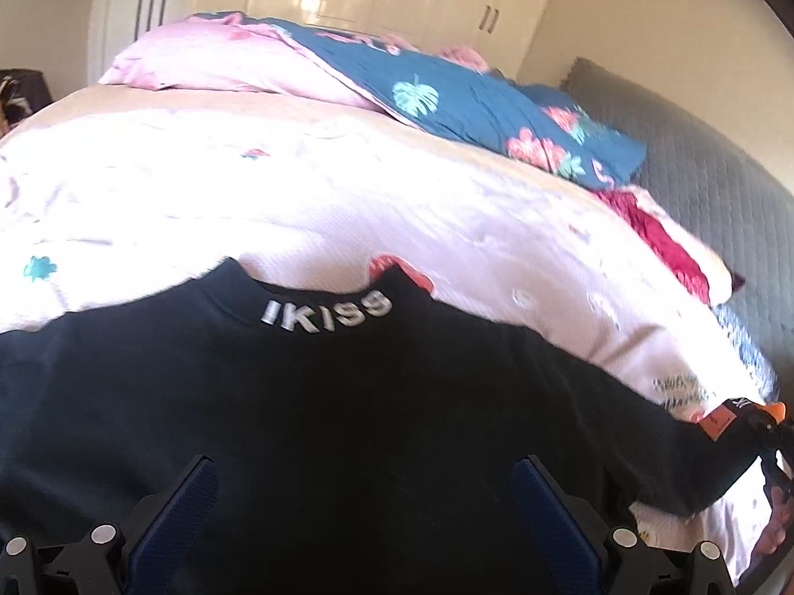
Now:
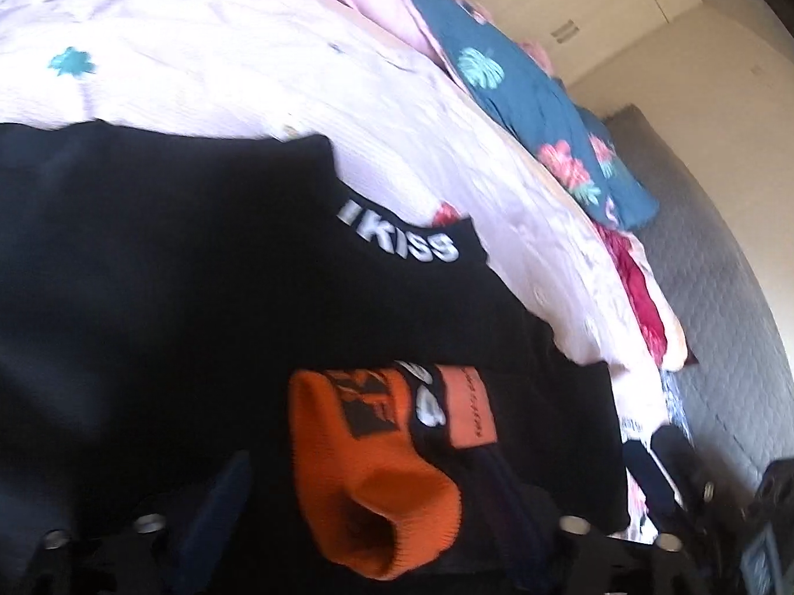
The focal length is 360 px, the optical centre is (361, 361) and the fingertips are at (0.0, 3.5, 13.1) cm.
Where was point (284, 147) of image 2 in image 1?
[202, 281]
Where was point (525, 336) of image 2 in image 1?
[499, 350]
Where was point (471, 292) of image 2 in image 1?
[418, 333]
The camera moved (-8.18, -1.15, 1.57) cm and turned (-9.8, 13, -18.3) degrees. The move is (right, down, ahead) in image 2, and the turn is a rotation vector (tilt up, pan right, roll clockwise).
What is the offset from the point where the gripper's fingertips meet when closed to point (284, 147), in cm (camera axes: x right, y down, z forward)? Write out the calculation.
In image 1: (202, 281)
Lens distortion: significant, but it mostly cancels in the depth
Corrected for the turn = (202, 281) rotated by (9.8, -13, 18.3) degrees = (130, 126)
Parallax in x = 130 − 284 = -154 px
Pixels from centre = 130 − 361 = -231 px
Depth = (focal length × move right − pixels from centre × move ahead) ÷ parallax = (360 × (-8.18) − (-231) × 1.57) ÷ (-154) = (-2944.8 − (-362.67)) ÷ (-154) = -2582.13 ÷ (-154) = 16.8 cm
Right of the camera ≈ -4.2 cm
Down from the camera ≈ -11.7 cm
From the fingertips = (right, down, depth) − fingertips = (-4.2, -11.7, 16.8) − (0.0, 3.5, 13.1) = (-4.2, -15.2, 3.7) cm
Between the fingers? no
